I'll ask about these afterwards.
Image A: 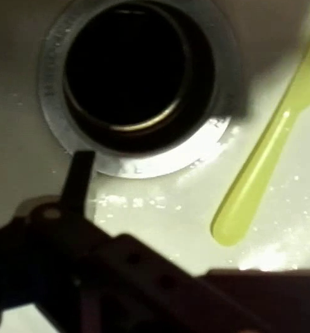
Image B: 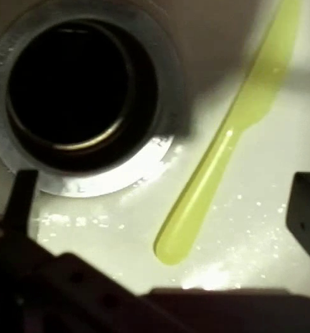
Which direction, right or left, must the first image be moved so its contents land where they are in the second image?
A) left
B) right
A)
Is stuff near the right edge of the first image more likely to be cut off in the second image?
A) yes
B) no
B)
